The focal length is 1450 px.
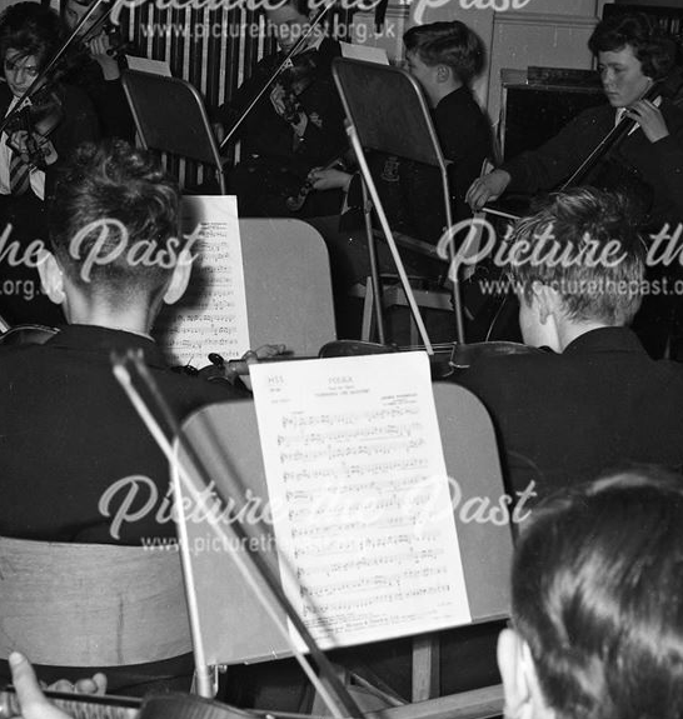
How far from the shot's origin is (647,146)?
11.6 ft

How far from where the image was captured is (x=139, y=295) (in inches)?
69.6

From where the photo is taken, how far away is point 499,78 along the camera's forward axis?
20.2ft

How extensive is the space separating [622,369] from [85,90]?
107 inches

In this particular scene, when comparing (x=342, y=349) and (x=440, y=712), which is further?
(x=342, y=349)

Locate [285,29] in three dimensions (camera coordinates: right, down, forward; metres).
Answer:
(-0.20, -1.19, 5.16)

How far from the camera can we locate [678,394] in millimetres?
1857

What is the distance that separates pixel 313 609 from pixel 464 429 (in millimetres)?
282

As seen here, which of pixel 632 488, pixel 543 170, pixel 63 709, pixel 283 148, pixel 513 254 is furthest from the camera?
pixel 283 148

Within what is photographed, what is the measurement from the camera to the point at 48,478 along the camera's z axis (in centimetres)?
160

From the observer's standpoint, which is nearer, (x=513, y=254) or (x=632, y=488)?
(x=632, y=488)

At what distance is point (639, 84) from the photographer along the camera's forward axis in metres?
3.59

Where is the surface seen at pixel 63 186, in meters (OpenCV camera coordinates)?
(-0.36, -0.22, 1.87)

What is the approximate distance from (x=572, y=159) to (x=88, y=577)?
2.63 meters

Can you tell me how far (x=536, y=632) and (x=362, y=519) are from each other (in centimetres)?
64

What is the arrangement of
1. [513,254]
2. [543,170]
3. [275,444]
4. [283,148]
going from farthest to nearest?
[283,148] → [543,170] → [513,254] → [275,444]

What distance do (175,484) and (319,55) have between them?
3.61 metres

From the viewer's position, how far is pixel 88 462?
1605 mm

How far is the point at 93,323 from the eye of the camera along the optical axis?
70.2 inches

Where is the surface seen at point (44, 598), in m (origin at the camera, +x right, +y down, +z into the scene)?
(-0.29, 0.23, 1.42)

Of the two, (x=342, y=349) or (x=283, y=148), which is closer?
(x=342, y=349)

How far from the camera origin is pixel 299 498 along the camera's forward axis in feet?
4.80

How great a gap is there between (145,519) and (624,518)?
88 centimetres
